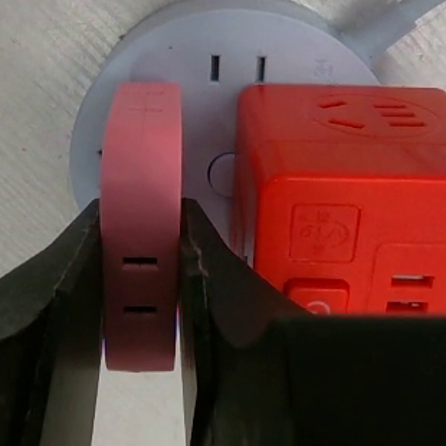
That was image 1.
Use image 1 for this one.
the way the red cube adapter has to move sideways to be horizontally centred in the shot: left.
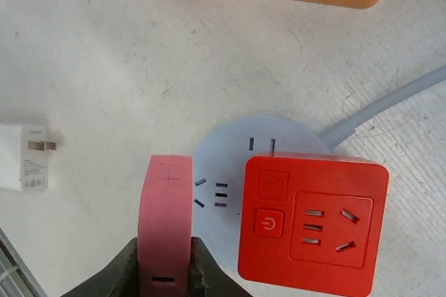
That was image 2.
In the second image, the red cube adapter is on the right.
